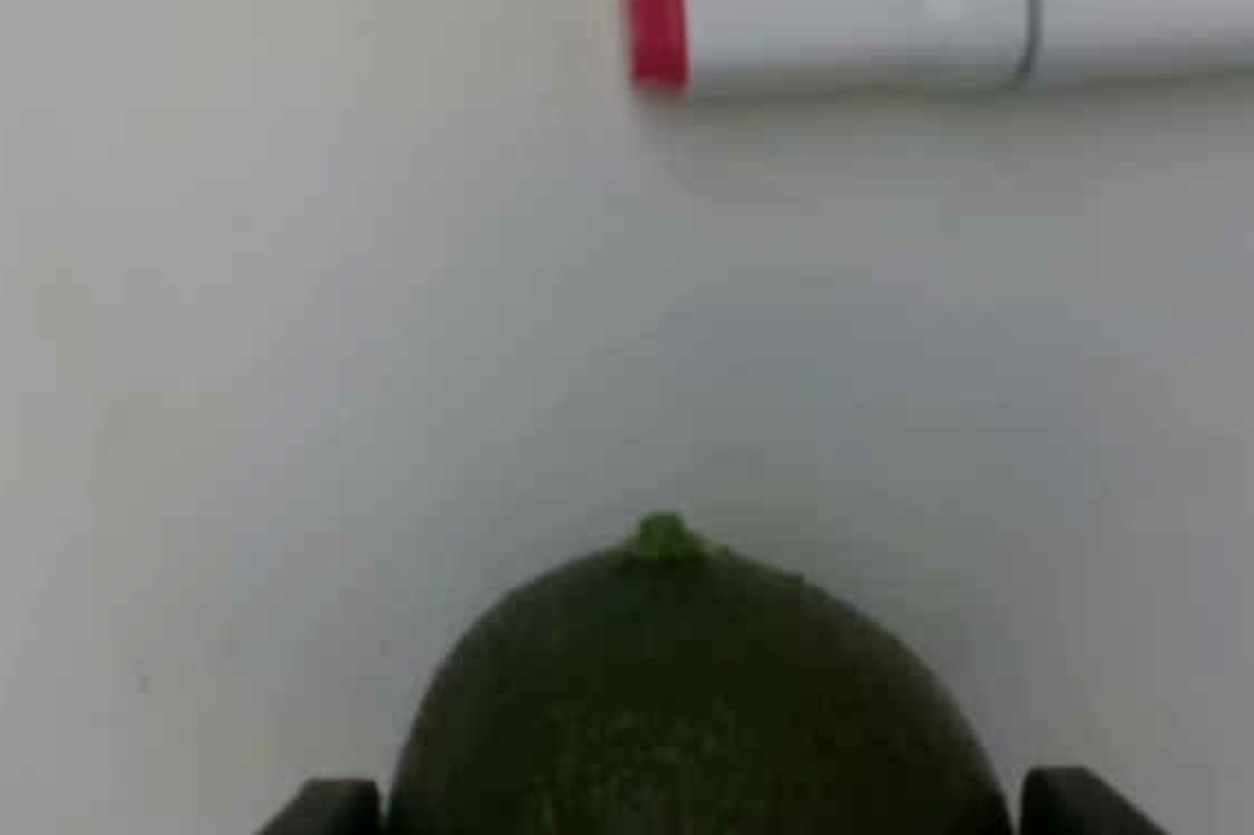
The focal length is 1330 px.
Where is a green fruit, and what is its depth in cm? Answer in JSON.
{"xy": [690, 767], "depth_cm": 9.7}
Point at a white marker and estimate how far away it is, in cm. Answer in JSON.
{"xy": [838, 21], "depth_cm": 13.0}
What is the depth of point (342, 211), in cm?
13.8
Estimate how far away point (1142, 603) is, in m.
0.163
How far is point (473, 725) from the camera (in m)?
0.107
